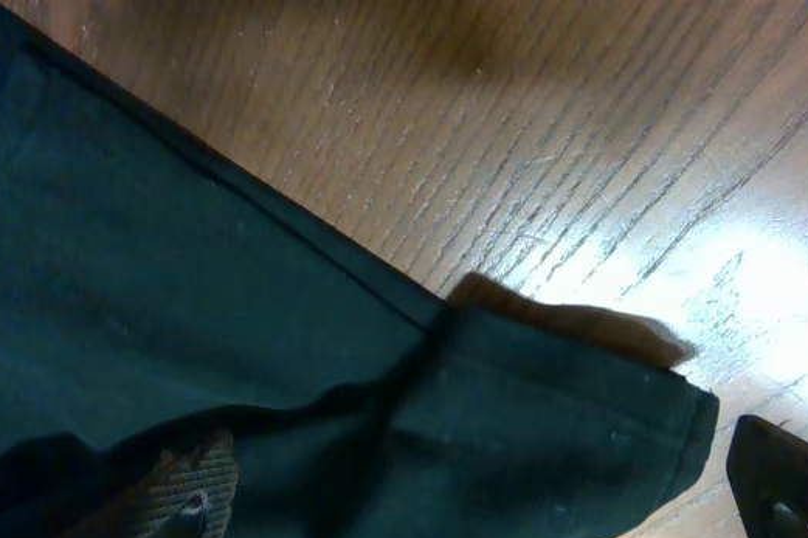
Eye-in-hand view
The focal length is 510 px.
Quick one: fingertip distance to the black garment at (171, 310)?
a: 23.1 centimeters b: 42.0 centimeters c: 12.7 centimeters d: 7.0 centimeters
c: 12.7 centimeters
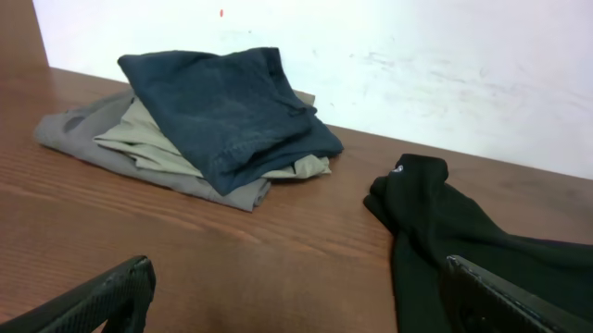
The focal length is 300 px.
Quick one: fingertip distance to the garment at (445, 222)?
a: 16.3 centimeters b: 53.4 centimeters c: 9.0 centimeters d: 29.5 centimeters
d: 29.5 centimeters
